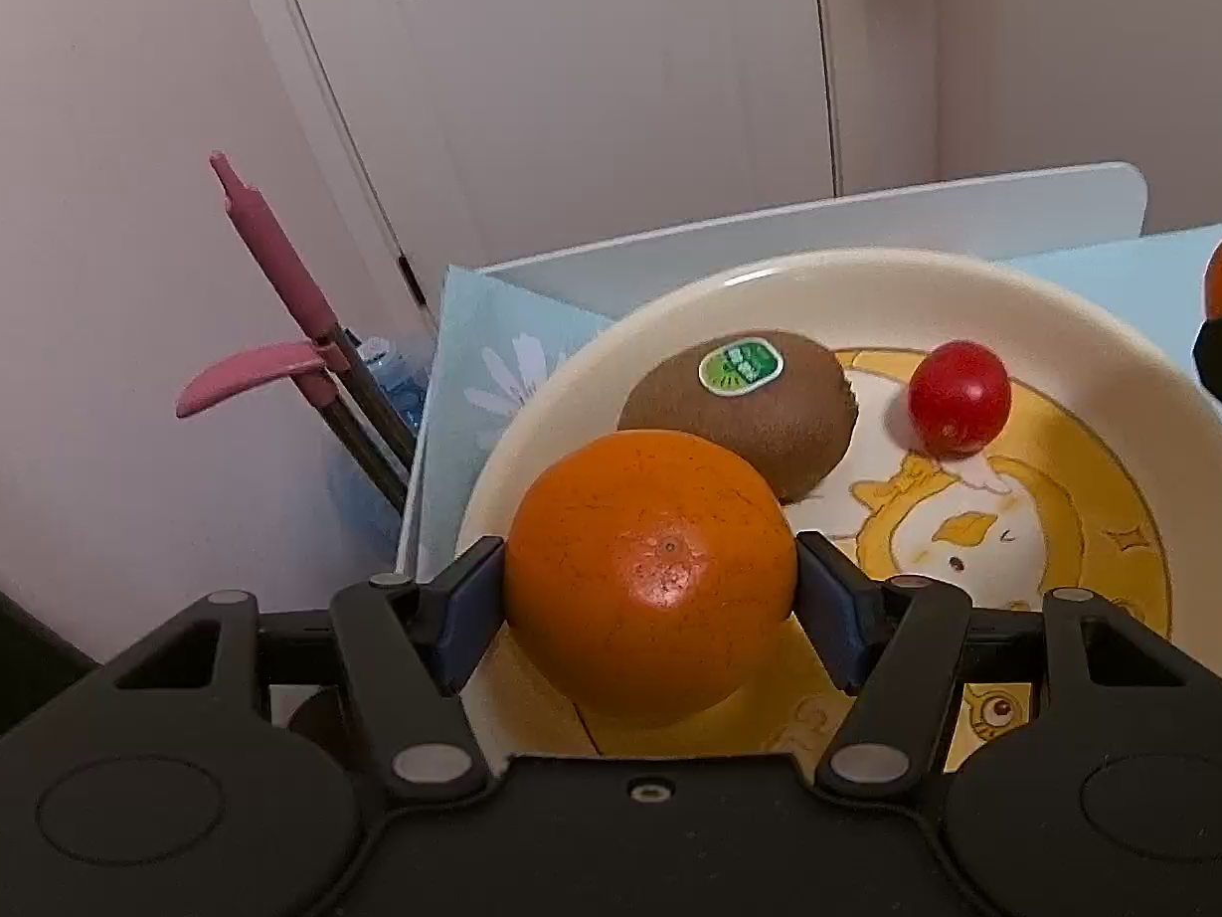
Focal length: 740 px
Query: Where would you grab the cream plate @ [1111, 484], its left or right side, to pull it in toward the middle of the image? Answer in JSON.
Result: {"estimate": "left"}
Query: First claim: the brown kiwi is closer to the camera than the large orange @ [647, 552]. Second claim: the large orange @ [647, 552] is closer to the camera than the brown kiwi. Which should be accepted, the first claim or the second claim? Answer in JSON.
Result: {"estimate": "the second claim"}
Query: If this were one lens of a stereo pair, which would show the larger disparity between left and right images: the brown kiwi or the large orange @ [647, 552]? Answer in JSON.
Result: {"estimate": "the large orange"}
